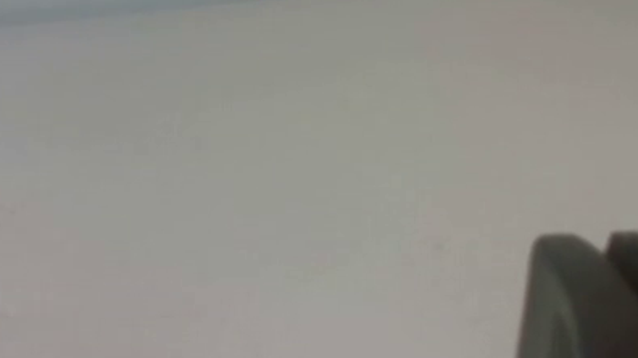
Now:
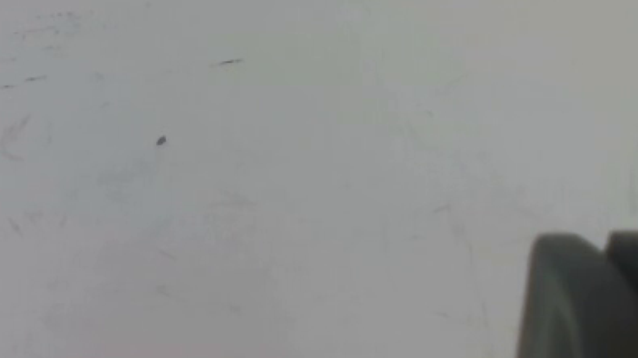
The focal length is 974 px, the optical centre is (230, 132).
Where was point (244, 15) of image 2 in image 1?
[166, 328]
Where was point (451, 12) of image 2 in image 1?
[360, 333]
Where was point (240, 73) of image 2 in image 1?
out of view
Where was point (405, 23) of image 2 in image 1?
[317, 343]
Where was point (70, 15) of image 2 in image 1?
out of view
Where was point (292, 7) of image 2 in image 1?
[212, 322]
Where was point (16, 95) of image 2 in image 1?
out of view
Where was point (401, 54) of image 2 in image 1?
out of view
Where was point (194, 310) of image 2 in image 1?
out of view
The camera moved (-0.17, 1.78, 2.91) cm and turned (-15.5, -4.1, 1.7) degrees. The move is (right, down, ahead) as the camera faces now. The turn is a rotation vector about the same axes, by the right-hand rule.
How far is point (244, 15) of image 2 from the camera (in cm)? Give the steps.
Same point in image 1: (166, 328)
Lens distortion: small
Corrected for the turn = (166, 328) rotated by (15.5, 4.1, -1.7) degrees = (239, 62)
Parallax in y = 62 - 15 = 47 px
Pixels from centre = 62 - 132 = -70 px
Depth = (focal length · move down - pixels from centre · move ahead) / parallax = (974 · 1.78 - (-70) · 2.91) / 47 = (1733.72 - (-203.7)) / 47 = 1937.42 / 47 = 41.2 cm
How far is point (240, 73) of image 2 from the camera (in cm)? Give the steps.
Same point in image 1: out of view, so can't triangulate
Depth by eye ≈ 39.0 cm
